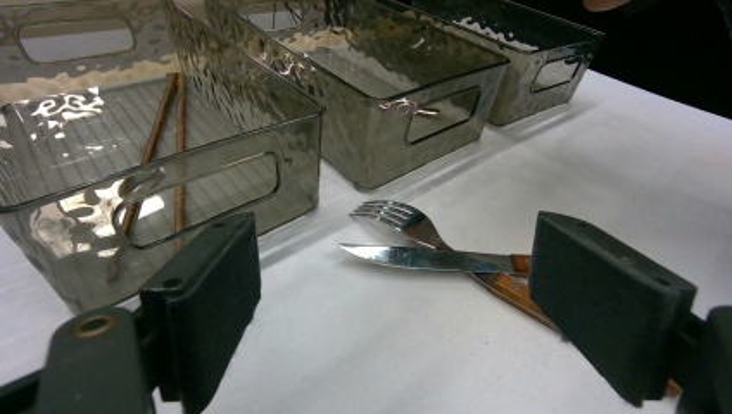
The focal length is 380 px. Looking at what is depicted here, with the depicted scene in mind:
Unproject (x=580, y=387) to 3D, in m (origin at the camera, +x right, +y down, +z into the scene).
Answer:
(0.108, 0.090, 0.186)

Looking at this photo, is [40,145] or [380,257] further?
[40,145]

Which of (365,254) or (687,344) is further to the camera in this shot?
(365,254)

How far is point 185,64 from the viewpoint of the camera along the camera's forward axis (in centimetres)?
36.8

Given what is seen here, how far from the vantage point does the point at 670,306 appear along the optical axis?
0.06 m

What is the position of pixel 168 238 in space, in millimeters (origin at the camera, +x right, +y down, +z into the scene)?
(-101, 16, 191)

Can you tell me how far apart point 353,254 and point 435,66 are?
232 millimetres

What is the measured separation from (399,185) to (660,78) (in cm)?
55.7

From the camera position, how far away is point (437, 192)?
0.29 metres

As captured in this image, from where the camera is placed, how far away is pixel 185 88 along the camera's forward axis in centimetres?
36.1

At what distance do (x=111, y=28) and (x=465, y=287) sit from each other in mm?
374

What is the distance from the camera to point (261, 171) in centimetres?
28.3

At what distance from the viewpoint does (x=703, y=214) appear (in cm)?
30.5

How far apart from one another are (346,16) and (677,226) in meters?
0.40

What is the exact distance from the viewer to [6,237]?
221mm

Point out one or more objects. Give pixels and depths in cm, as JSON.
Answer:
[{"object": "knife", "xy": [415, 257], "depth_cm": 22.7}, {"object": "fork", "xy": [392, 214], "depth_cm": 24.5}]

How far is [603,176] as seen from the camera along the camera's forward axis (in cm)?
33.2

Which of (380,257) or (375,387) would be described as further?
(380,257)
